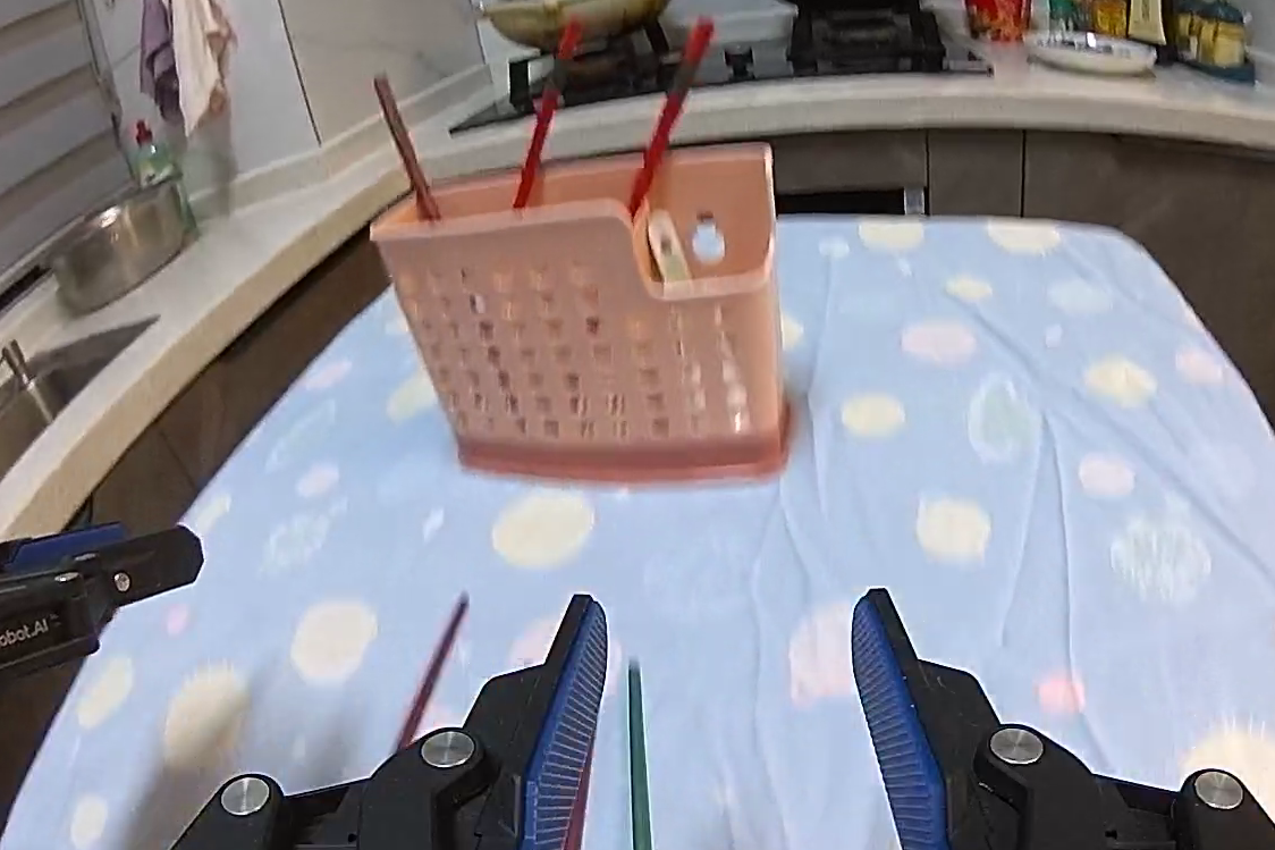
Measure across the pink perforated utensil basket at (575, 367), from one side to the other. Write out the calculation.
Physical size ~ 16.1 cm
Edge pixels: (569, 163), (590, 480)
Apparent size = sqrt((590 - 569)**2 + (480 - 163)**2) = 318 px
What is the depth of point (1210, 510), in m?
0.28
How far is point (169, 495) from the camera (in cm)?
49.6
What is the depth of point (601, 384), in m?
0.32
